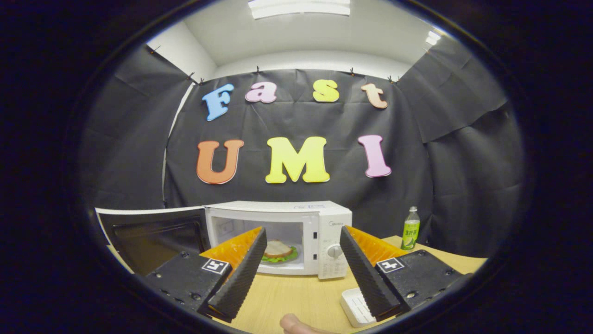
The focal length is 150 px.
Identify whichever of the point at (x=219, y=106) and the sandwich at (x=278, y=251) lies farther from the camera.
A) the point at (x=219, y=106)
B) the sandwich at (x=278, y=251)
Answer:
A
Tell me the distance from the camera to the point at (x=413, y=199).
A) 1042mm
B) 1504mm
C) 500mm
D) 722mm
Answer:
D
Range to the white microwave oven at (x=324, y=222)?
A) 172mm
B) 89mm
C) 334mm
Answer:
C
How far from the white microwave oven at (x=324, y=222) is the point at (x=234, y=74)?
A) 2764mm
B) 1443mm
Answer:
B
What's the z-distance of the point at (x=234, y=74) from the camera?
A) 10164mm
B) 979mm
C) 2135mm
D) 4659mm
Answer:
B
